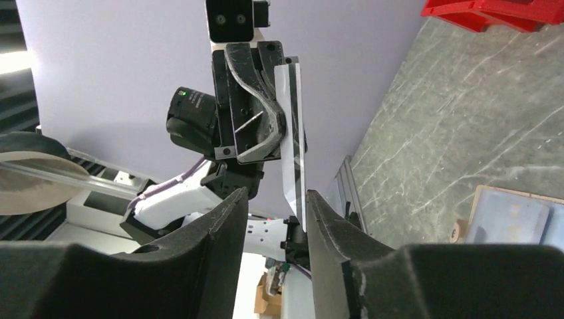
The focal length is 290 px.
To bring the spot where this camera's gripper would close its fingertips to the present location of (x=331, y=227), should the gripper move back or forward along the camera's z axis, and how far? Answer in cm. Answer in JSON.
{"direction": "back", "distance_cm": 5.8}

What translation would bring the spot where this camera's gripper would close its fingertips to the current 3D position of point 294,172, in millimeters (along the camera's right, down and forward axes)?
(10, -11, 13)

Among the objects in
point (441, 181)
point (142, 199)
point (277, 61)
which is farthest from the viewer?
point (142, 199)

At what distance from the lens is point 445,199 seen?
375mm

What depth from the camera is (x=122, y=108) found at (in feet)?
2.34

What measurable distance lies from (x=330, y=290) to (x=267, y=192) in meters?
0.79

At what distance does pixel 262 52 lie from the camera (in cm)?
24.1

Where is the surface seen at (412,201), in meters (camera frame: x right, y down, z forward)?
(0.193, 0.066, 0.444)

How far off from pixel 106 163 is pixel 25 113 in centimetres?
277.1

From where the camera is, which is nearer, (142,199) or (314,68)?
(142,199)

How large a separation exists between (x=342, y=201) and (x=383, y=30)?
39.8cm

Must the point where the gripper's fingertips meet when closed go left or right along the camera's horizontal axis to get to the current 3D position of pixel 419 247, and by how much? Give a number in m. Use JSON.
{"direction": "right", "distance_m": 0.021}

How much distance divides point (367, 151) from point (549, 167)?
1.353 feet

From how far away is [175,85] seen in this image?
673 millimetres

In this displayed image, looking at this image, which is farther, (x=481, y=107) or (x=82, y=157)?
(x=82, y=157)

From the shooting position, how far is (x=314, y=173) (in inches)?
32.17

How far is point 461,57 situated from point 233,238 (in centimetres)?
45.7

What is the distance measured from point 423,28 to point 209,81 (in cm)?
46.6

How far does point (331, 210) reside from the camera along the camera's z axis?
0.11 m

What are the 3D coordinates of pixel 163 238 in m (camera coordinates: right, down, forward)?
(-0.036, 0.024, 0.085)

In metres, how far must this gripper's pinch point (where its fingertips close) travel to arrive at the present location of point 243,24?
0.19

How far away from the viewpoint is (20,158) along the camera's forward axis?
0.70m

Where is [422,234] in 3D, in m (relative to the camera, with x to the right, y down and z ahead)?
(0.188, 0.106, 0.399)

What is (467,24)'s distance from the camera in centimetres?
38.7

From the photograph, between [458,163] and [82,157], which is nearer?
[458,163]

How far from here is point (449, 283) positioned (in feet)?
0.10

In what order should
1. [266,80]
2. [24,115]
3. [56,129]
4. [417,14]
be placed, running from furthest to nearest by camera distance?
[24,115] > [56,129] > [417,14] > [266,80]
